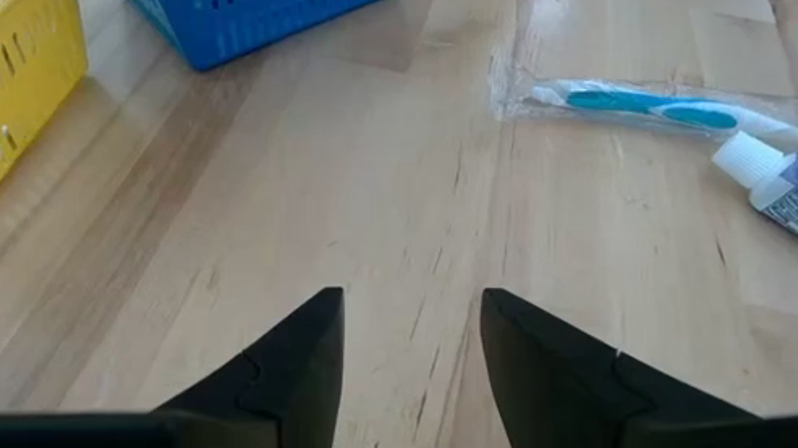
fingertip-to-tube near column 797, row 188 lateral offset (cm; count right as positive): 14.7
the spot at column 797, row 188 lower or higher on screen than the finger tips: higher
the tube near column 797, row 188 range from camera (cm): 19.0
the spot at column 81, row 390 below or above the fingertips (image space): below
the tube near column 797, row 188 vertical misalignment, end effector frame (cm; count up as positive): 0.3
